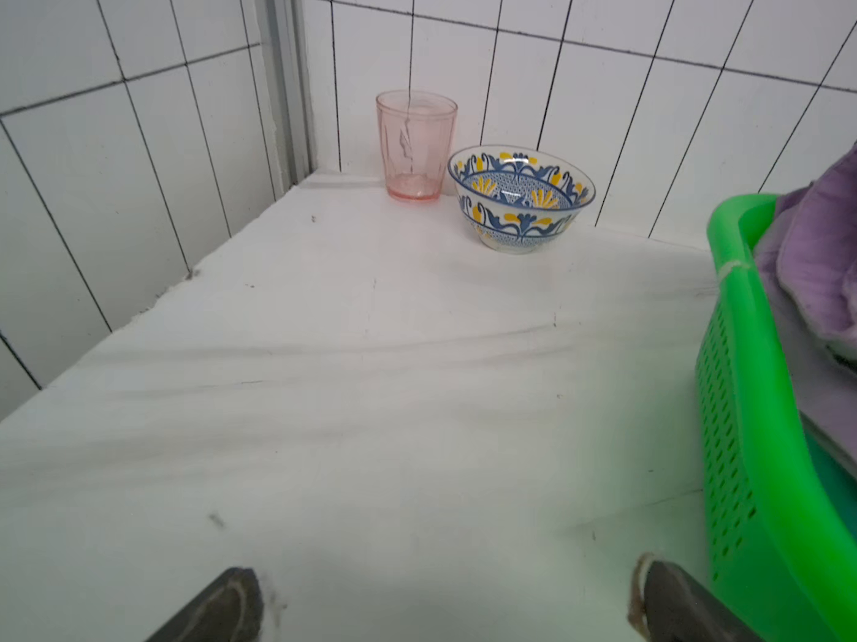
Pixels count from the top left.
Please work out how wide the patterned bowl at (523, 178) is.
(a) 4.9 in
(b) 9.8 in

(a) 4.9 in

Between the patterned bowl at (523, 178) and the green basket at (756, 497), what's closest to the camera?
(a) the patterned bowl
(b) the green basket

(b) the green basket

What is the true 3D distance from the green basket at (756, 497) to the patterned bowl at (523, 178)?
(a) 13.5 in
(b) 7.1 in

(a) 13.5 in

